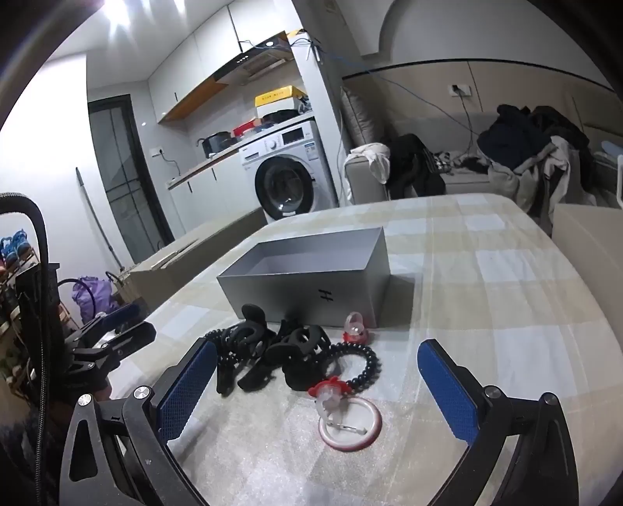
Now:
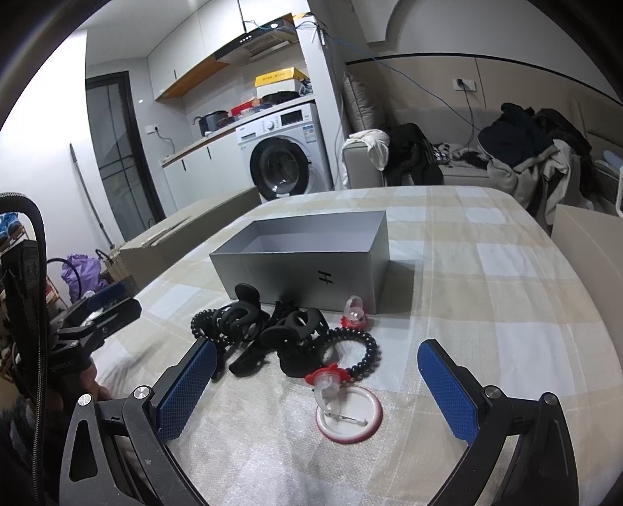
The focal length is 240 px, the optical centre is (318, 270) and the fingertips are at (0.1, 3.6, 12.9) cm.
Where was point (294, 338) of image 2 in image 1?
[297, 354]
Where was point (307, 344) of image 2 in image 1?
[311, 359]
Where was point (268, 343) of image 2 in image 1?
[273, 359]
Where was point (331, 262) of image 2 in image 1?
[331, 281]
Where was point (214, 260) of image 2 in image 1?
[222, 282]
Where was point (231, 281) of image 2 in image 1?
[238, 301]
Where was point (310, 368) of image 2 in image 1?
[313, 381]
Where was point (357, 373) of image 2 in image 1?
[357, 384]
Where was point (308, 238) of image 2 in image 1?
[311, 258]
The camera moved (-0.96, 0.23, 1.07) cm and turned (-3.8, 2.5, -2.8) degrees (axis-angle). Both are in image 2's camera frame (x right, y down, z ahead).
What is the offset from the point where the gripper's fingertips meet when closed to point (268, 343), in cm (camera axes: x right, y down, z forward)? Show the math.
In image 1: (273, 359)
Lens distortion: small
With the camera's turn undone = (273, 359) rotated by (3.8, -2.5, 2.8) degrees = (259, 340)
Shift in x = 259 - 268 = -9 px, too small to triangulate
Depth by eye ≈ 16.6 cm
Right of the camera ≈ -3.7 cm
Down from the camera ≈ 5.3 cm
From the fingertips = (right, down, depth) - fingertips = (-3.7, 5.3, 16.6) - (0.1, 3.6, 12.9) = (-3.8, 1.7, 3.7) cm
Is that point where the fingertips would close? no
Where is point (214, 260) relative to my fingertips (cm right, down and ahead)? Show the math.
In image 1: (222, 282)
Lens distortion: small
With the camera's turn undone = (222, 282) rotated by (3.8, -2.5, 2.8) degrees = (210, 261)
Shift in x = 210 - 214 = -4 px, too small to triangulate
Depth by eye ≈ 25.5 cm
Right of the camera ≈ -11.8 cm
Down from the camera ≈ -1.1 cm
From the fingertips = (right, down, depth) - fingertips = (-11.8, -1.1, 25.5) - (0.1, 3.6, 12.9) = (-11.9, -4.7, 12.6) cm
Is that point where the fingertips would close? no
